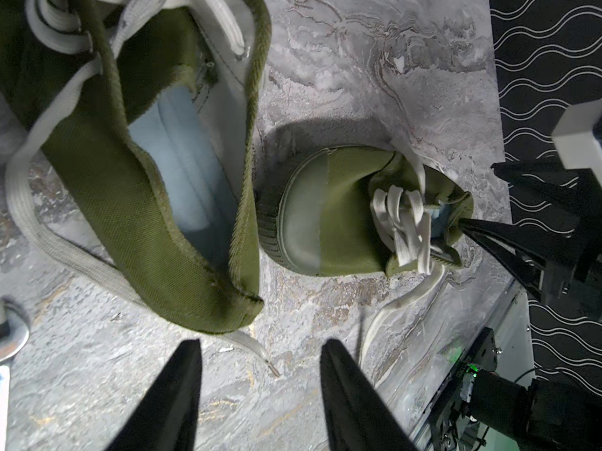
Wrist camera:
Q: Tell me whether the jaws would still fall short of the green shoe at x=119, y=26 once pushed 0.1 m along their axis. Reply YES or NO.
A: NO.
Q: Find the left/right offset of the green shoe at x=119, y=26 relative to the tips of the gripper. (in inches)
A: left by 2.1
